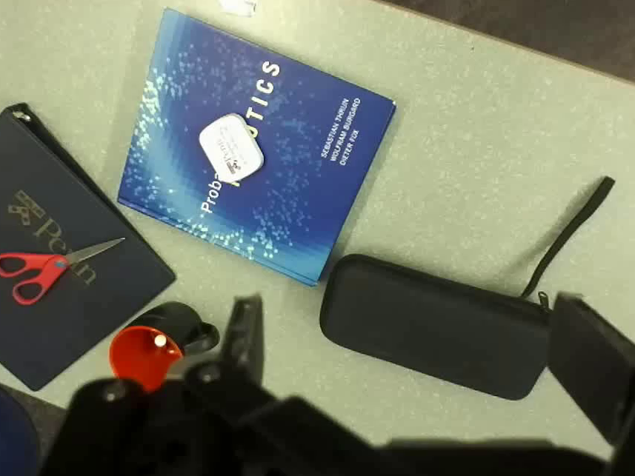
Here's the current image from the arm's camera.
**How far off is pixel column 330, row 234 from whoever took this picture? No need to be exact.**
roughly 56 centimeters

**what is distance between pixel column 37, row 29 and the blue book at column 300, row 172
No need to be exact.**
roughly 32 centimeters

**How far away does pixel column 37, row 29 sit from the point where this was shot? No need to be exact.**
roughly 57 centimeters

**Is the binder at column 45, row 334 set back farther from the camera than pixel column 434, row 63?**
yes

